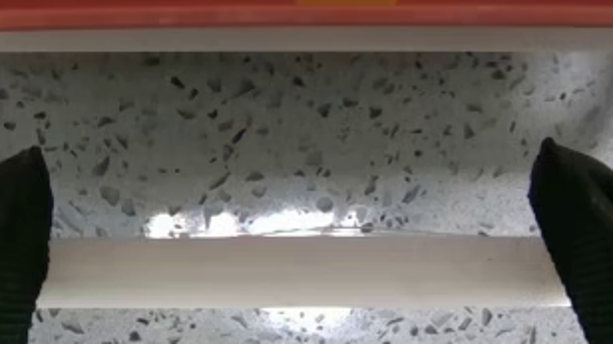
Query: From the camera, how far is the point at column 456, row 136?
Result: 14.9cm
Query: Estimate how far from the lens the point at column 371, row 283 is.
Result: 11.9cm
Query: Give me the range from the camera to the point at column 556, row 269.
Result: 12.5cm
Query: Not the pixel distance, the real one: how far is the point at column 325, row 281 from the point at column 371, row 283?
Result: 0.8cm
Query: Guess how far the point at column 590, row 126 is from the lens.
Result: 15.2cm
